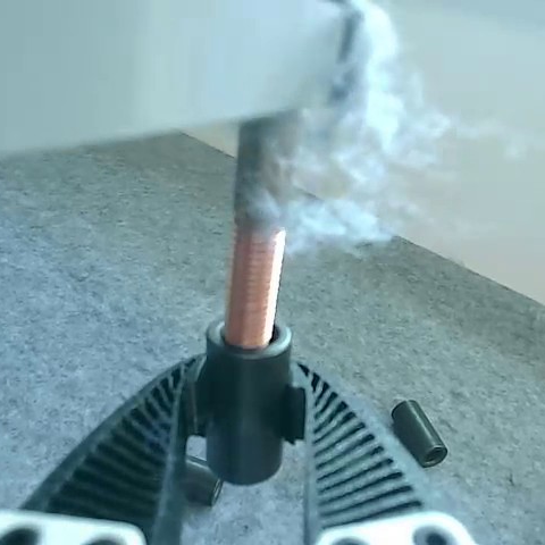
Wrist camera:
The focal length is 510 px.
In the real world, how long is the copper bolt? 2.5 centimeters
